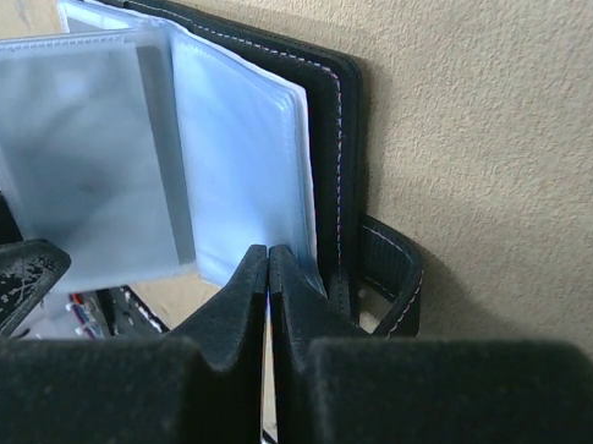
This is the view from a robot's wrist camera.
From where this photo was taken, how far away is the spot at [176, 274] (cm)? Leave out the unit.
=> 18.1
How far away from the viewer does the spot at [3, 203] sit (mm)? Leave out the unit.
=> 160
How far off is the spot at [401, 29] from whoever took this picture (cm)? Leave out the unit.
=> 9.0
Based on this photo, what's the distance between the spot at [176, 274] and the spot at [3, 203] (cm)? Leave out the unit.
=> 6.5
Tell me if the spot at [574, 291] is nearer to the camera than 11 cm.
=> yes
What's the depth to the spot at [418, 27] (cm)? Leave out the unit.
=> 8.7
